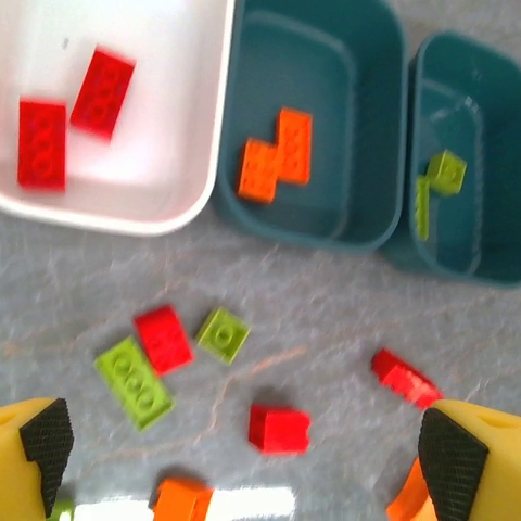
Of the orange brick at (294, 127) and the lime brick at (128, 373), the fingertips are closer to the lime brick.
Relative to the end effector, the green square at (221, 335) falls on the left.
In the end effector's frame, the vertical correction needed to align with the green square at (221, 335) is 5.1 inches down.
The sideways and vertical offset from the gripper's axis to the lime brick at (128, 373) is 3.5 inches left and 5.7 inches down.
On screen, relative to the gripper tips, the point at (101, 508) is lower.
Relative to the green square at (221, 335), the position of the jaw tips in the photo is lower.
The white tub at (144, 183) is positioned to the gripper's left.
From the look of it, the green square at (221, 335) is 13.4 inches from the camera.
